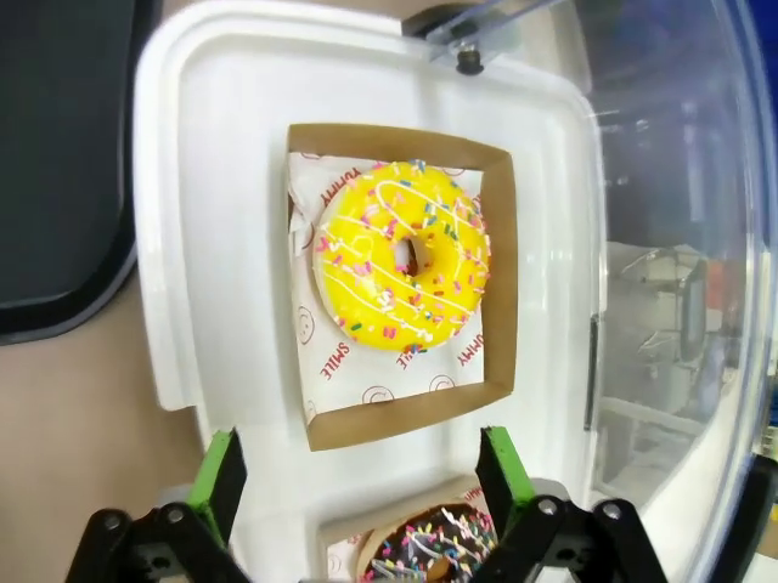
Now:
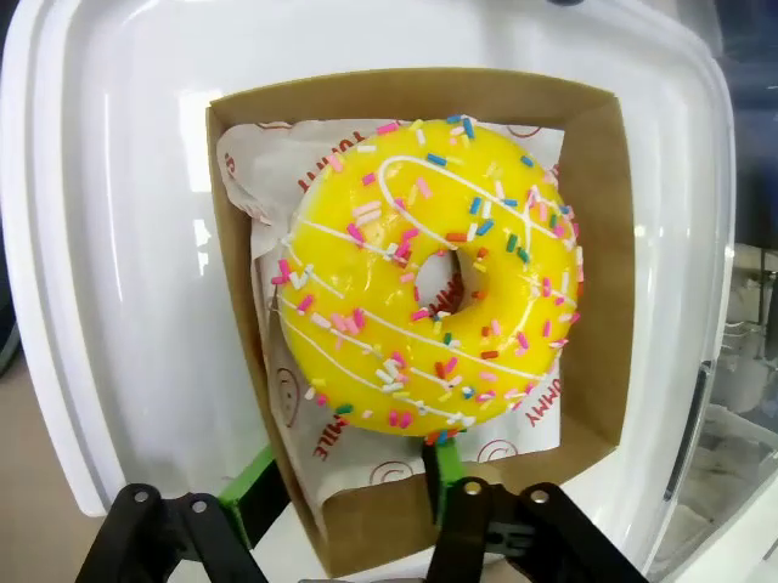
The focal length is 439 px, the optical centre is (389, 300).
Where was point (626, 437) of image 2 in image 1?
[541, 378]
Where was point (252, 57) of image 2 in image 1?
[289, 118]
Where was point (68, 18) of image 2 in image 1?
[178, 79]
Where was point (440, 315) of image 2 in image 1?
[407, 275]
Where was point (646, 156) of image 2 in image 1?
[533, 174]
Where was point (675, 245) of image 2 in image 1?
[560, 235]
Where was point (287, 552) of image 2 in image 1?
[307, 464]
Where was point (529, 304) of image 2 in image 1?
[459, 264]
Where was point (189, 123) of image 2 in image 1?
[252, 157]
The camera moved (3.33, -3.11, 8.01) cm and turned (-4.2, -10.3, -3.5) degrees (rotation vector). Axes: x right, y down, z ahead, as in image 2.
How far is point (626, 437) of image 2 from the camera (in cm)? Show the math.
Same point in image 1: (541, 378)
Lens distortion: too large to triangulate
Depth by eye ≈ 21.2 cm
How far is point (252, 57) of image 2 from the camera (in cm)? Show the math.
Same point in image 1: (289, 118)
Lens distortion: too large to triangulate
Depth by eye ≈ 11.1 cm
